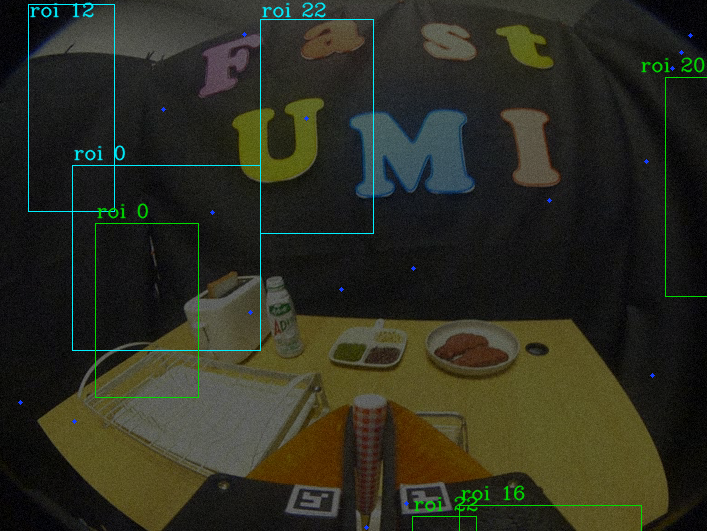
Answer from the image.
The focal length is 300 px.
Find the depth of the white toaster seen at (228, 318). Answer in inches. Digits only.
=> 22.5
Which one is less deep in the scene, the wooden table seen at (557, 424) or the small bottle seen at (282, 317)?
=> wooden table
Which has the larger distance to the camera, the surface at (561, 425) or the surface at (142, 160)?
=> surface at (142, 160)
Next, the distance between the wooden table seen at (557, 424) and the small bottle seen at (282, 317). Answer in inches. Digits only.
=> 21.9
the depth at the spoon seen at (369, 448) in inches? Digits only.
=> 3.8
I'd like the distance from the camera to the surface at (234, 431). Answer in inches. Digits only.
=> 15.0
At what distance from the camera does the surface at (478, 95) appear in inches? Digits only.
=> 28.9
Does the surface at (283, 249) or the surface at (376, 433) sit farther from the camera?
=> surface at (283, 249)
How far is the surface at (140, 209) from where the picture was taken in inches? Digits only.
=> 34.8
